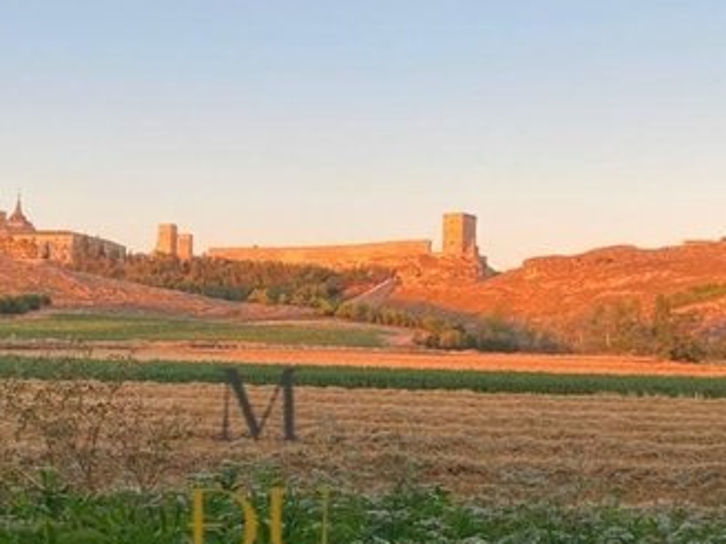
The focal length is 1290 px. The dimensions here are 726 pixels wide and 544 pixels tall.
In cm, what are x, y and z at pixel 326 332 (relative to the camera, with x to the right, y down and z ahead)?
(-225, 373, 7855)

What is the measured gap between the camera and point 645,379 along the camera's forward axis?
158 feet

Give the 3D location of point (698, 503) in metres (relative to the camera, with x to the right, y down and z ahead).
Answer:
(4.79, 3.33, 18.78)

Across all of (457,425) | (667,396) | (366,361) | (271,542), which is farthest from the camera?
(366,361)

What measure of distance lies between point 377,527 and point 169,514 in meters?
1.77

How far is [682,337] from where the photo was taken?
248 ft

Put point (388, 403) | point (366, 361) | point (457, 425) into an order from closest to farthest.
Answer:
1. point (457, 425)
2. point (388, 403)
3. point (366, 361)

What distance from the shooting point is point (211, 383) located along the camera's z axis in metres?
39.0

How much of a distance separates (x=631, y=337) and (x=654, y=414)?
43344 millimetres

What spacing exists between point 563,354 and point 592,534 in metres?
63.7

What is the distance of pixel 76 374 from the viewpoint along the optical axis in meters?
14.9

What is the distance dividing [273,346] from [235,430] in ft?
136

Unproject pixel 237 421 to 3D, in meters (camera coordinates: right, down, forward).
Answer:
(-2.72, 3.26, 27.86)

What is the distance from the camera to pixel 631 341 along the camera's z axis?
74958 mm

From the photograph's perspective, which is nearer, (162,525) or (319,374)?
(162,525)

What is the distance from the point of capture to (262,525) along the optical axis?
7190 mm

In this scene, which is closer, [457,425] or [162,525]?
[162,525]

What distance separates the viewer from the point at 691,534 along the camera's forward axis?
1002 cm

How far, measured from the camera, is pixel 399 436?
24.3m

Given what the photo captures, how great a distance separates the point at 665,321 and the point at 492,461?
5563 cm

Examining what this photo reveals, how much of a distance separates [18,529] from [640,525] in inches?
261

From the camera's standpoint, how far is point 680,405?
119 feet

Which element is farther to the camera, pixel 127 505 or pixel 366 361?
pixel 366 361
